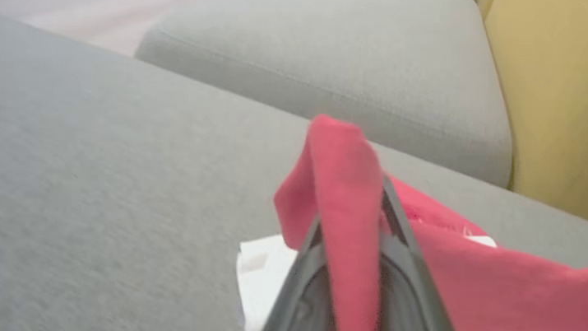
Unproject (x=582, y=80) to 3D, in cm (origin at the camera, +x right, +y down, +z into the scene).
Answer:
(34.5, -10.2, 43.7)

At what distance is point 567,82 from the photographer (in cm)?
47.0

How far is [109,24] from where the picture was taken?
4.500 ft

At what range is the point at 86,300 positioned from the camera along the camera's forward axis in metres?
0.192

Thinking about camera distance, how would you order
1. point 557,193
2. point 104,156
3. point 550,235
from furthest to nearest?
point 557,193
point 550,235
point 104,156

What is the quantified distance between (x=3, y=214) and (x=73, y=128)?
0.085 metres

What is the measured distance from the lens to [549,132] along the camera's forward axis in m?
0.482

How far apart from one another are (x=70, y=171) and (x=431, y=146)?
15.69 inches

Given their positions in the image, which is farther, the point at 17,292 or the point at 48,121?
the point at 48,121

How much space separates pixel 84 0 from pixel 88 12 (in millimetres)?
125

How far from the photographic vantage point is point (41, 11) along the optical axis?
1359 millimetres

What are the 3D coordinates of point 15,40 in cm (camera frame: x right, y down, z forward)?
(-24.8, -11.2, 39.2)

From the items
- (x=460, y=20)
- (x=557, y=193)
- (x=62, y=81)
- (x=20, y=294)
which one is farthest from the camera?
(x=460, y=20)

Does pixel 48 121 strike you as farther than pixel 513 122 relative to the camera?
No

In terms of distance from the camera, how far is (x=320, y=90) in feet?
1.743

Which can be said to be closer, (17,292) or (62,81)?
(17,292)

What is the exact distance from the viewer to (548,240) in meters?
0.295

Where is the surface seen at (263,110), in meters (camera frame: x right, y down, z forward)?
(-0.027, -0.050, 0.374)

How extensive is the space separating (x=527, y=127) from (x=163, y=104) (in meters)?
0.492

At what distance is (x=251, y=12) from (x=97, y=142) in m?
0.411

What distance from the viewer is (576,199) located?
0.435m

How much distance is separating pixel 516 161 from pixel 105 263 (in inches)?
21.27

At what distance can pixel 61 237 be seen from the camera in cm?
21.7
